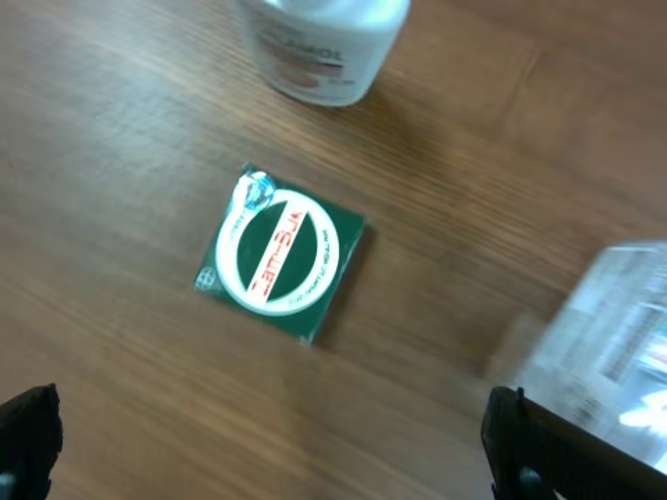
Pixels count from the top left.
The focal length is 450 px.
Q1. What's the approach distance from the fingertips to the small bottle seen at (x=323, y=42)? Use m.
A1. 0.092m

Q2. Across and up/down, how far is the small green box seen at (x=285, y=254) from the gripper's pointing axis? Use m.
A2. right: 0.006m, down: 0.020m

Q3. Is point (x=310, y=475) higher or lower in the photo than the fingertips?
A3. lower

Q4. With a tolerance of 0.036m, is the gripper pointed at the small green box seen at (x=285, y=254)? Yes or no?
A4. yes

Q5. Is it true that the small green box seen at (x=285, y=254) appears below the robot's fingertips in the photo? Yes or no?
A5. no

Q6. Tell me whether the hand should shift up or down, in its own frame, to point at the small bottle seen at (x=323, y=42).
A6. up

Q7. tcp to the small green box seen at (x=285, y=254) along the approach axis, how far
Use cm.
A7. 11.4cm

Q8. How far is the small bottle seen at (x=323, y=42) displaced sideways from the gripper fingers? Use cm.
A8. right: 1.7cm

